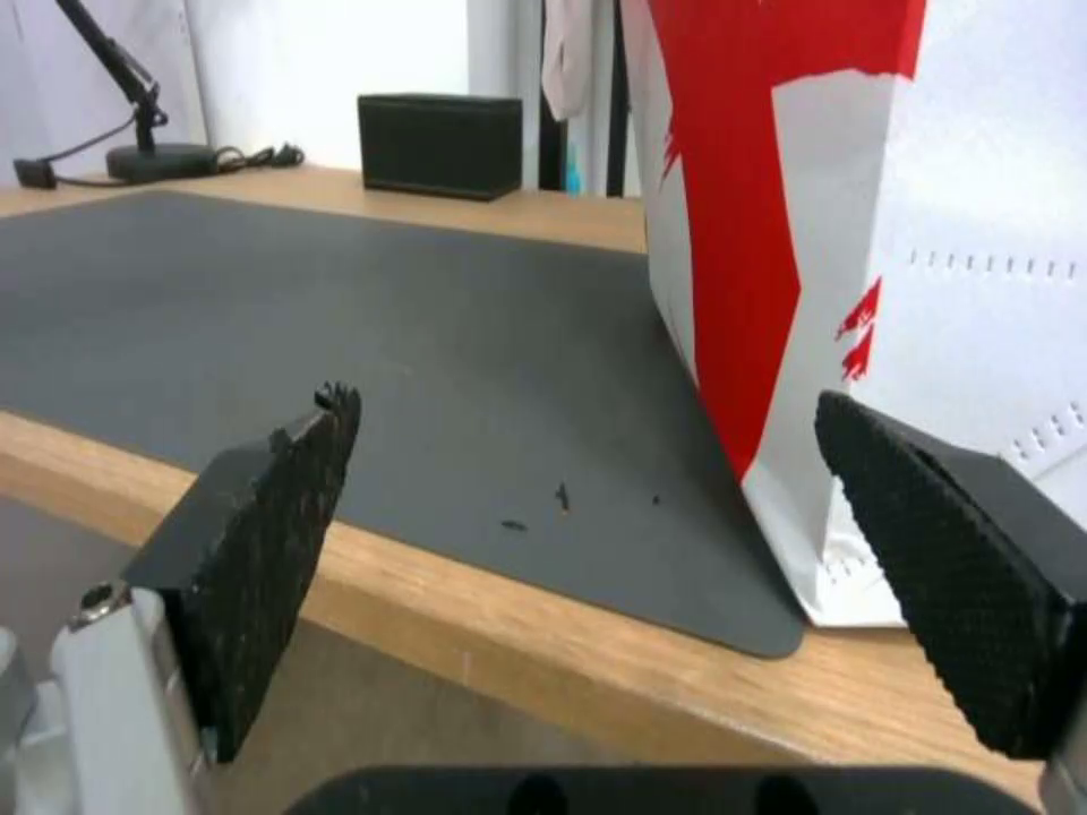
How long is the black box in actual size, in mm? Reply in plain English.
I make the black box about 226 millimetres.
